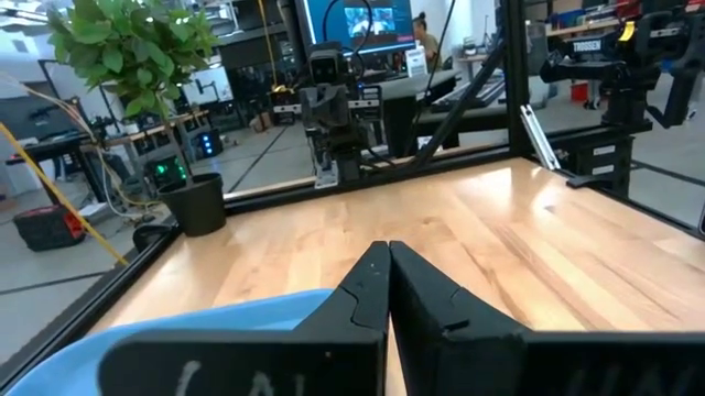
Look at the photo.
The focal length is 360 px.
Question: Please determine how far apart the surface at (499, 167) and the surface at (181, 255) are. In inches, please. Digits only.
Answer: 25.1

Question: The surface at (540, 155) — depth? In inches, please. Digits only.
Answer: 27.5

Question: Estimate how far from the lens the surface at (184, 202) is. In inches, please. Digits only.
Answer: 26.1

